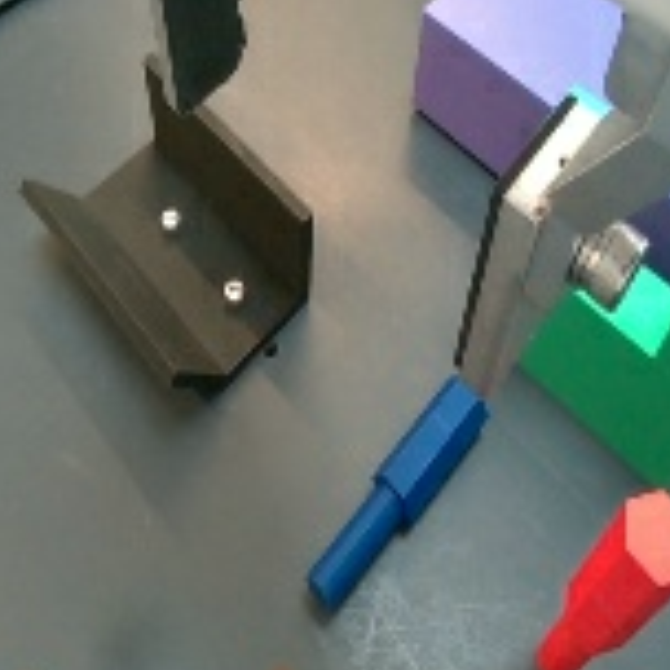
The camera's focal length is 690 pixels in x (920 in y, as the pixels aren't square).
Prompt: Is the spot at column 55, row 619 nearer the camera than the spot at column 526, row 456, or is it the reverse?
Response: The spot at column 55, row 619

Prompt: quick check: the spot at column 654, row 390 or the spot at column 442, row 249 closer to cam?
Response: The spot at column 654, row 390

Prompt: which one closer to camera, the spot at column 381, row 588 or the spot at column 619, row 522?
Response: The spot at column 619, row 522

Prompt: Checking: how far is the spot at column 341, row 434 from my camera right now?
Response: 0.320 meters

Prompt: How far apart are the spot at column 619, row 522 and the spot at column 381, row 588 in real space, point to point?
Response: 0.112 meters

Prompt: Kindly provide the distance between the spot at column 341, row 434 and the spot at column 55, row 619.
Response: 0.137 meters

